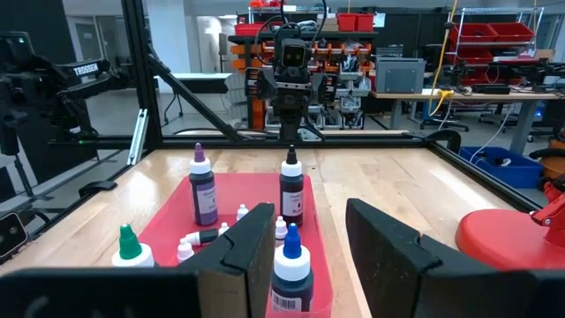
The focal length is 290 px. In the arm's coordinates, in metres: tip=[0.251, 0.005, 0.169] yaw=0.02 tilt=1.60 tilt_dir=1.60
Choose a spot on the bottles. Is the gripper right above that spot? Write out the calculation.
Bottles: at (290, 190)
Spot straight below the gripper: below the picture
Offset right in the picture ≈ -0.005 m
Offset up in the picture ≈ 0.262 m
Picture right, in the arm's axes = (cos(yaw), sin(yaw)) = (cos(0.02), sin(0.02)) = (1.000, 0.020)
Picture up, in the arm's axes = (-sin(yaw), cos(yaw)) = (-0.020, 1.000)
Move = offset right * picture right + offset up * picture up = -0.005 * (1.000, 0.020) + 0.262 * (-0.020, 1.000) = (-0.010, 0.262) m
Goal = tip + move = (0.251, 0.005) + (-0.010, 0.262) = (0.241, 0.267) m
Length of the move = sqrt((-0.010)^2 + 0.262^2) = 0.262 m
Lined up (within 0.02 m)? 0.262 >= 0.02, so no
